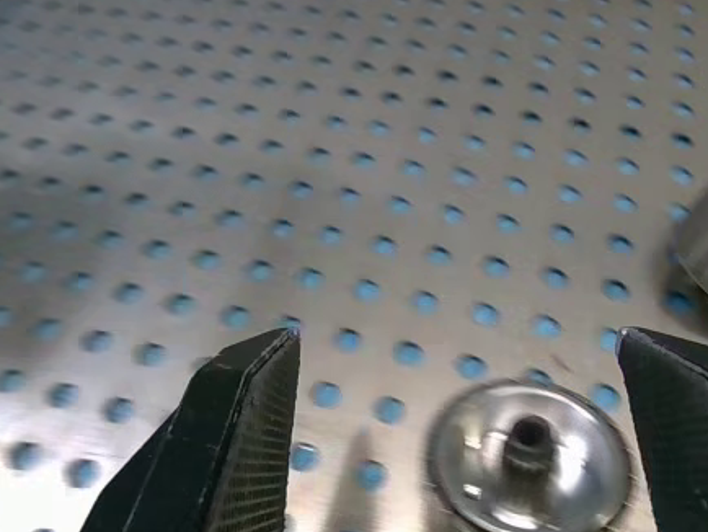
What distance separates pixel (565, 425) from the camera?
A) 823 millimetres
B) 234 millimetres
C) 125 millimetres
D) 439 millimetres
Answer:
C
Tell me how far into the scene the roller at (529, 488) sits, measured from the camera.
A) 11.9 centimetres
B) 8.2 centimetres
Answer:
A
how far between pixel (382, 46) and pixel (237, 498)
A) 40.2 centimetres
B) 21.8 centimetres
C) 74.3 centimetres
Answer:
B
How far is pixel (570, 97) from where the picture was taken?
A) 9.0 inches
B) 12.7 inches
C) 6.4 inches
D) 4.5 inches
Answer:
A
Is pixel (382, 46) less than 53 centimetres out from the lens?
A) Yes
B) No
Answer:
A
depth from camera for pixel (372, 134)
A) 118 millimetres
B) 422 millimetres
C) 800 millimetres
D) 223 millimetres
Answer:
D
